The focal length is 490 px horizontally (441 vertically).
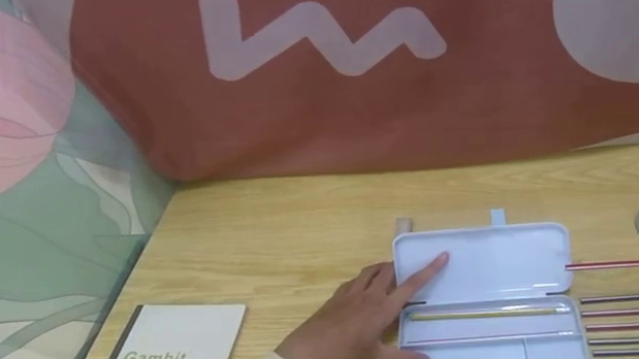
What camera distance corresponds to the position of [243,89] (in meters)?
0.668

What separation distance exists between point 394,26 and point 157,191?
469mm

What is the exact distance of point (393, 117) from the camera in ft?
2.158

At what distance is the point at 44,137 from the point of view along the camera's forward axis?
25.42 inches

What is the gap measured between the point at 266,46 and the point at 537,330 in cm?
48.0

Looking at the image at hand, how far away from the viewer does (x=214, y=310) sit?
0.673 metres

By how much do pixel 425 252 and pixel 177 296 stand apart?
0.331 meters

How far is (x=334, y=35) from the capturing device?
0.572 meters

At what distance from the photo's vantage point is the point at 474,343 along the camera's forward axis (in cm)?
52.3

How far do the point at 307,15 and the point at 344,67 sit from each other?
0.081 metres

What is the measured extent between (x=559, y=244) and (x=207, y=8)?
1.627 feet

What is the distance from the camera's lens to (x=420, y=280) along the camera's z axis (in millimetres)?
554

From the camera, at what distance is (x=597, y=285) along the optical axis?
528 mm

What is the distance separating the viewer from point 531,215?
0.614 meters

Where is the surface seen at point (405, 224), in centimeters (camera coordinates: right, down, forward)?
(11.6, 6.9, 66.0)

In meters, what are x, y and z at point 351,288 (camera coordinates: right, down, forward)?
(0.038, 0.137, 0.574)

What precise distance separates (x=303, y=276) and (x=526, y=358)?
30.2 cm

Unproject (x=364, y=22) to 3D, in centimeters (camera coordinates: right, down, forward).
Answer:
(4.9, -19.8, 54.7)
